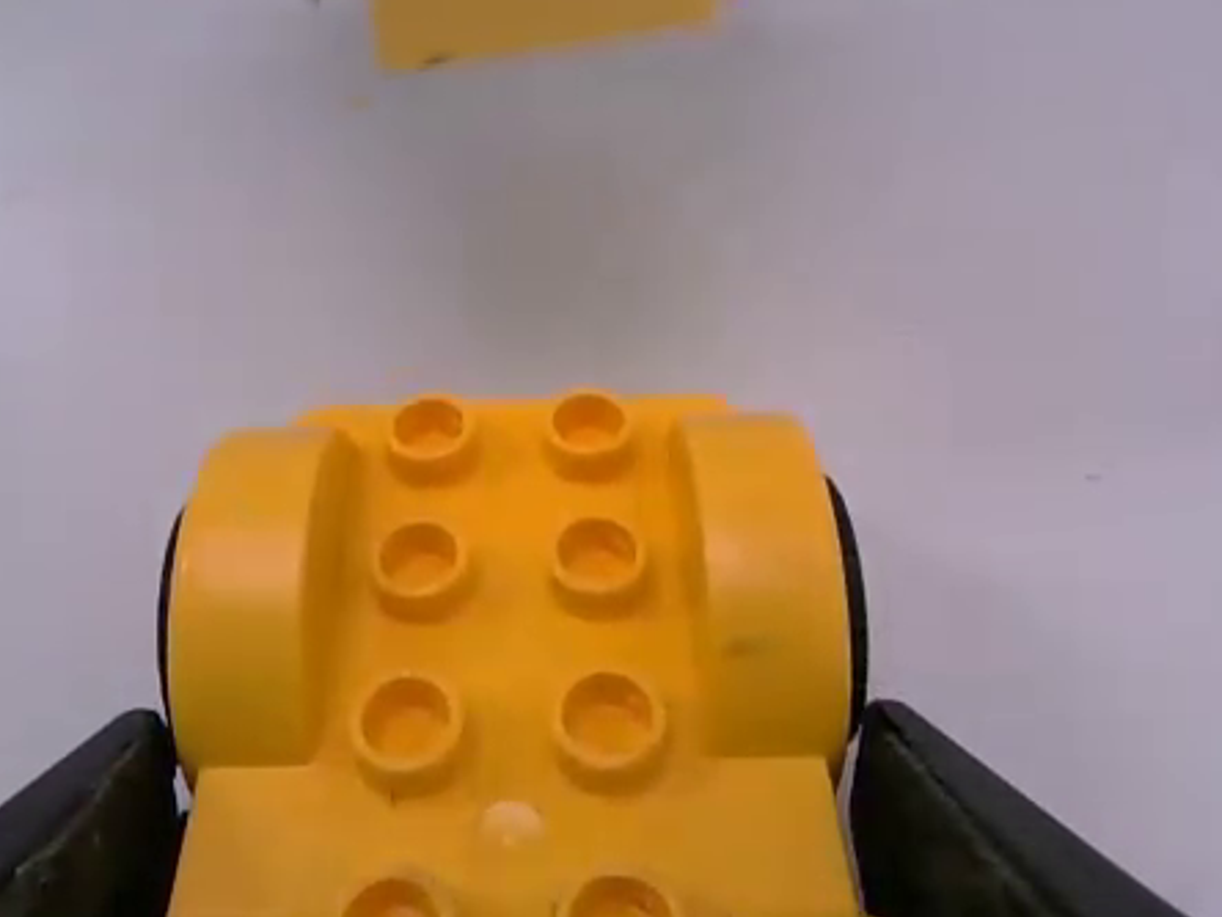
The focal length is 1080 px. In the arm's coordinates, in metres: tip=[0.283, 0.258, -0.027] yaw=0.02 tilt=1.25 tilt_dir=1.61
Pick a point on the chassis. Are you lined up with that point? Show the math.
Chassis: pixel (507, 634)
Going straight down, the gripper lands at: (517, 769)
Gap right in the image ≈ 0.000 m
Gap up in the image ≈ 0.007 m
Image right, in the arm's axes = (cos(yaw), sin(yaw)) = (cos(0.02), sin(0.02)) = (1.000, 0.020)
Image up, in the arm's axes = (-sin(yaw), cos(yaw)) = (-0.020, 1.000)
Move = gap right · image right + gap up · image up = 0.000 · (1.000, 0.020) + 0.007 · (-0.020, 1.000) = (0.000, 0.007) m
Goal = tip + move = (0.283, 0.258) + (0.000, 0.007) = (0.283, 0.265) m
Length of the move = √(0.000² + 0.007²) = 0.007 m
Lined up (within 0.02 m)? 0.007 < 0.02, so yes
